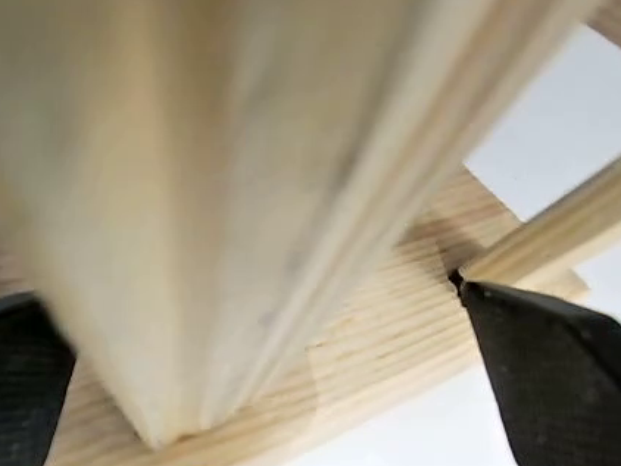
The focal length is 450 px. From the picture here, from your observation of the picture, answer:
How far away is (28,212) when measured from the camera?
1.71 inches

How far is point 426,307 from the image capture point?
0.169 m

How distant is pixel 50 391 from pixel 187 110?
66 millimetres

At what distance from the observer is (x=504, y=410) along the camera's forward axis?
0.082 metres

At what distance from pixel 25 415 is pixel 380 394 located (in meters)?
0.107

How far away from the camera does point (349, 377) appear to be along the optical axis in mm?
146

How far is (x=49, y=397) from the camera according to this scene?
7.7 centimetres

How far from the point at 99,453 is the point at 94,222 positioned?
84 millimetres

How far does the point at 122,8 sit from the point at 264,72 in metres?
0.011

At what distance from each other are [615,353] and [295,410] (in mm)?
93

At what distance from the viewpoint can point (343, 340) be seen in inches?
5.99

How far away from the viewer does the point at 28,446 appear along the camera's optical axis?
69 millimetres

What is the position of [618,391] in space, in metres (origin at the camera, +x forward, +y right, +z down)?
(0.058, 0.040, 0.021)

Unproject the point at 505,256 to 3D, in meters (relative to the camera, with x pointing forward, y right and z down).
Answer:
(0.153, 0.066, 0.008)

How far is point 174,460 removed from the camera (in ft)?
0.368

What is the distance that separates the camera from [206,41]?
0.116 feet

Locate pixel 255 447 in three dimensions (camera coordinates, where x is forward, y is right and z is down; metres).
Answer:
(0.124, -0.016, 0.062)
